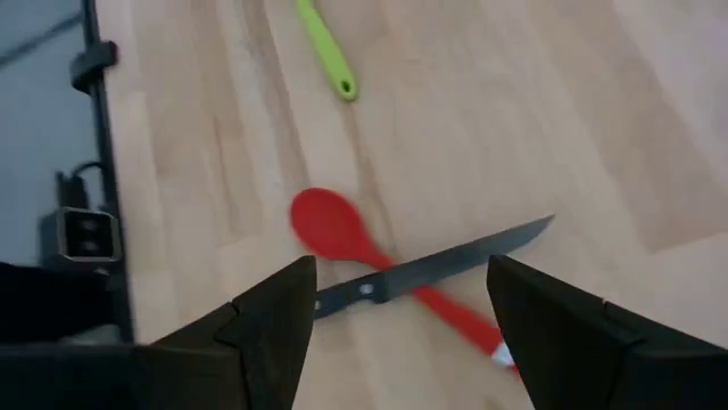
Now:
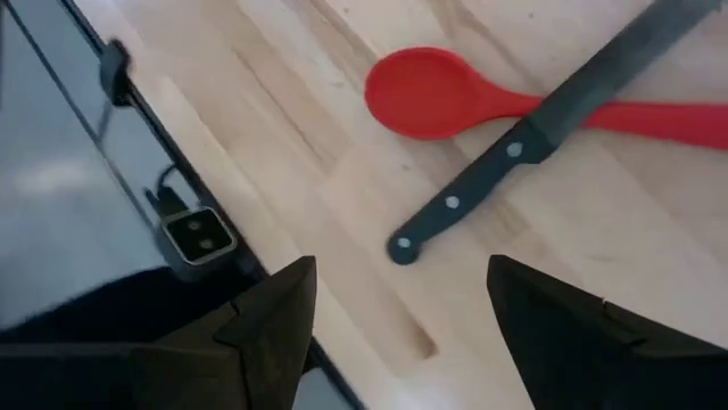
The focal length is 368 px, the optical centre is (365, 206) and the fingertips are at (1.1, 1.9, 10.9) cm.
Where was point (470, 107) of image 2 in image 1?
[351, 248]
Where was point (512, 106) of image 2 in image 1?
[375, 261]
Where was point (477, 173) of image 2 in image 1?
[338, 292]
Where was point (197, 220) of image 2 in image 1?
[94, 221]
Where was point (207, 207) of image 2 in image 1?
[108, 214]
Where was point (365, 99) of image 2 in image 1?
[289, 207]
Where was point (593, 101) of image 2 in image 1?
[420, 282]
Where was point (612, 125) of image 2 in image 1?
[424, 300]
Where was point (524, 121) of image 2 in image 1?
[379, 274]
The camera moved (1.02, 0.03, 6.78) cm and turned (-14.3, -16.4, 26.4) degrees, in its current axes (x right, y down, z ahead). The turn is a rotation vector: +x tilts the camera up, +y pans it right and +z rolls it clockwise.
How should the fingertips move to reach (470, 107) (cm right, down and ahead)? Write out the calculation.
In image 1: (351, 248)
Lens distortion: small
Corrected for the turn = (351, 248) rotated by (14.3, 16.4, -26.4) degrees = (455, 135)
Shift in y = 135 − 107 = 28 px
Pixels from centre = 135 − 206 = -71 px
Depth = (focal length × move down − pixels from centre × move ahead) / shift = (368 × 0.03 − (-71) × 6.78) / 28 = (11.04 − (-481.38)) / 28 = 492.42 / 28 = 17.6 cm
Right of the camera = (x − centre x) × depth / focal length = (470 − 365) × 17.6 / 368 = 5.0 cm
Down from the camera = (y − centre y) × depth / focal length = (107 − 206) × 17.6 / 368 = -4.7 cm
From the fingertips = (right, down, depth) − fingertips = (5.0, -4.7, 17.6) − (1.1, 1.9, 10.9) = (3.9, -6.6, 6.7) cm
Between the fingers? no
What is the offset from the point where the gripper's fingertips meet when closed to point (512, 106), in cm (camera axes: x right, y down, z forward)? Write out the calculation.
In image 1: (375, 261)
Lens distortion: small
Corrected for the turn = (375, 261) rotated by (14.3, 16.4, -26.4) degrees = (484, 136)
Shift in y = 136 − 106 = 30 px
Pixels from centre = 136 − 206 = -70 px
Depth = (focal length × move down − pixels from centre × move ahead) / shift = (368 × 0.03 − (-70) × 6.78) / 30 = (11.04 − (-474.6)) / 30 = 485.64 / 30 = 16.2 cm
Right of the camera = (x − centre x) × depth / focal length = (512 − 365) × 16.2 / 368 = 6.5 cm
Down from the camera = (y − centre y) × depth / focal length = (106 − 206) × 16.2 / 368 = -4.4 cm
From the fingertips = (right, down, depth) − fingertips = (6.5, -4.4, 16.2) − (1.1, 1.9, 10.9) = (5.4, -6.3, 5.3) cm
Between the fingers? no
